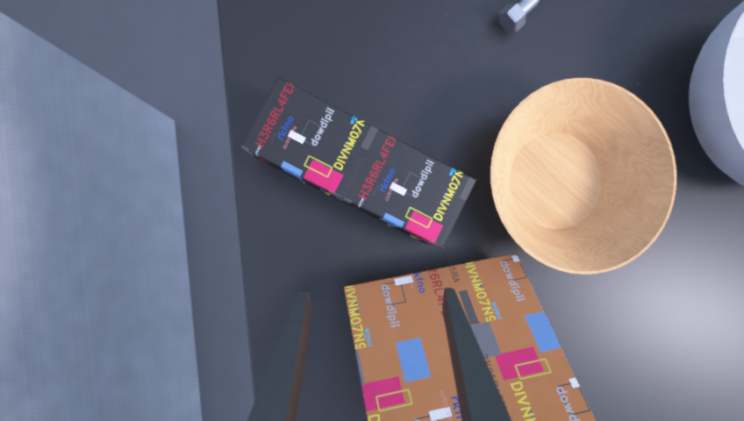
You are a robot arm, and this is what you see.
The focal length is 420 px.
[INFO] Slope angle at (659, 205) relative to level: 54 deg
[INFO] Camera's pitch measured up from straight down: 6 deg
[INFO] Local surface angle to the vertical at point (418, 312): 54 deg
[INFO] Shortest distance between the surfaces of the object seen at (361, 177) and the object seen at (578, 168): 1.2 cm
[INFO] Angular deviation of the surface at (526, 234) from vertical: 37 deg
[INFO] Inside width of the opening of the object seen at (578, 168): 11.7 cm
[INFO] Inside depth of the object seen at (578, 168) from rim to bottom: 3.4 cm
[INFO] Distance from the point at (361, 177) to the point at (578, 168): 16.1 cm
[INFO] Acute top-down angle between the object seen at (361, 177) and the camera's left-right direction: 27 deg
